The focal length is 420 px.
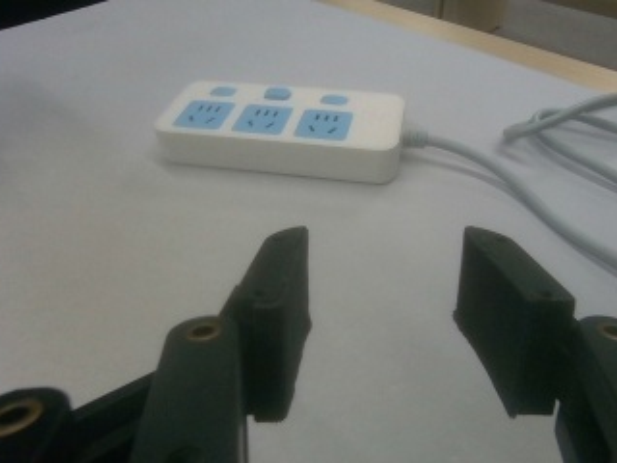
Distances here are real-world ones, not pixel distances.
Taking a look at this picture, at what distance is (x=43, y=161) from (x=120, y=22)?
10.30 inches

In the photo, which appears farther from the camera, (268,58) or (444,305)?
(268,58)

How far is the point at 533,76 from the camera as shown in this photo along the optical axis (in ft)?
1.21

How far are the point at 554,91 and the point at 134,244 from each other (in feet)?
1.16

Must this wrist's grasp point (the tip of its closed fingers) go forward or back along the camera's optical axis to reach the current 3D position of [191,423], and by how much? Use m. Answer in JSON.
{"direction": "back", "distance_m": 0.057}

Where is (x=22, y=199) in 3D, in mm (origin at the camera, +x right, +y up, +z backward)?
(-188, 21, -295)

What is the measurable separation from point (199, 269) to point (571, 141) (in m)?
0.28

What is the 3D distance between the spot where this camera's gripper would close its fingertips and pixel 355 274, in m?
0.12

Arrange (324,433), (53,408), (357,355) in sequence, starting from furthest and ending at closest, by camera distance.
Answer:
(357,355) > (324,433) > (53,408)

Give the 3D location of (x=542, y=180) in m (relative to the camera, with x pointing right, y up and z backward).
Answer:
(0.159, 0.035, -0.270)

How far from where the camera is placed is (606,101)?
285 millimetres

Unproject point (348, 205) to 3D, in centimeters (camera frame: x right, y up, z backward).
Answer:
(2.6, 1.7, -26.7)

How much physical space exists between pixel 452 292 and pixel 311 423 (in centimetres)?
9.7

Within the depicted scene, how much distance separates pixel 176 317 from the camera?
8.70 inches

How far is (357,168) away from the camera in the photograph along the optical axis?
0.27 m

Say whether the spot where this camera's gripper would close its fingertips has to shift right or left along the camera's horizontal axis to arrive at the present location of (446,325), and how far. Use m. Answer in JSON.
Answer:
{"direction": "right", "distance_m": 0.049}

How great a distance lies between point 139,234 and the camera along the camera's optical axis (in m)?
0.26

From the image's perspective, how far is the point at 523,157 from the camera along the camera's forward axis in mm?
288

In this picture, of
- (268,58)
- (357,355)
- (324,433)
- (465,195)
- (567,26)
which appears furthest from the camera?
(567,26)

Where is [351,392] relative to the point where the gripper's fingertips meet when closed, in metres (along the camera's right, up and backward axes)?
(0.000, -0.065, -0.074)

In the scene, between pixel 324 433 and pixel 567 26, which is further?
pixel 567 26

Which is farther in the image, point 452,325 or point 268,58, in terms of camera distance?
point 268,58

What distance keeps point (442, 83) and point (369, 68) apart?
7.2 centimetres

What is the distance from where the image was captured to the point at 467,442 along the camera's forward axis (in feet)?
0.55

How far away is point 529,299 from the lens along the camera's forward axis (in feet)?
0.22

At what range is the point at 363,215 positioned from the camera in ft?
0.85

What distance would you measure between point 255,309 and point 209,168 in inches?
9.65
